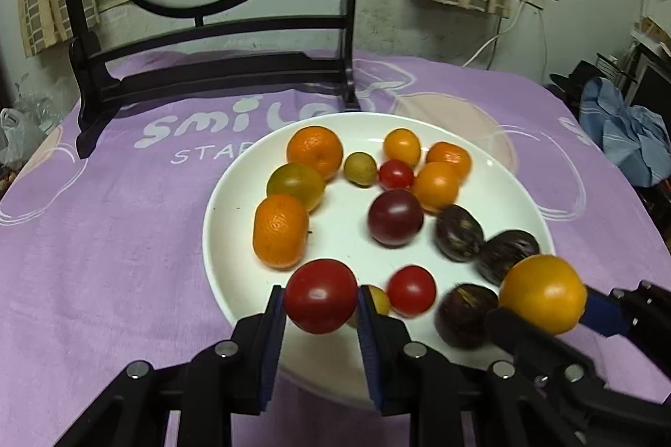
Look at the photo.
Not the length, the width: how wide is the dark plum? No need to be exact. Reply in plain English. The dark plum measures 4 cm across.
Give your best guess for how wide the red tomato is. No need to be exact. Reply in plain English. The physical width of the red tomato comes out to 3 cm.
How far is the red tomato from where the picture was taken? No need to be exact. Reply in plain English. The photo places the red tomato at a depth of 11 cm.
camera to the white plate distance pls
No need to be exact. Reply in plain English. The range from the camera to the white plate is 23 cm.
Which is the more faraway one, the dark wooden stand or the dark plum? Reply in plain English. Comparing the dark wooden stand with the dark plum, the object at greater depth is the dark wooden stand.
